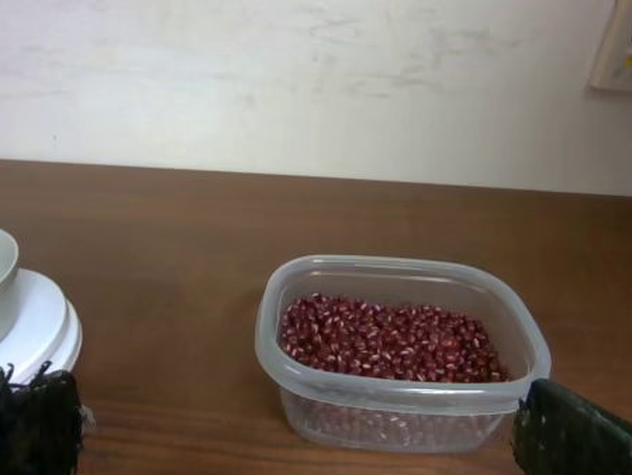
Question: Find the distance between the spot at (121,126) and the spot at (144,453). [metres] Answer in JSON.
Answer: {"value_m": 0.453}

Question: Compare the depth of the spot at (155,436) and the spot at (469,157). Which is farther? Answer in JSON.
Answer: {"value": "spot at (469,157)"}

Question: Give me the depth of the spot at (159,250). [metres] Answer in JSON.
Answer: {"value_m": 0.448}

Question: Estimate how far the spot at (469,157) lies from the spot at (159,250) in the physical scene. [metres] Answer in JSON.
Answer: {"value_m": 0.405}

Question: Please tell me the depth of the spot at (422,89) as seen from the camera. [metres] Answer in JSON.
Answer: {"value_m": 0.559}

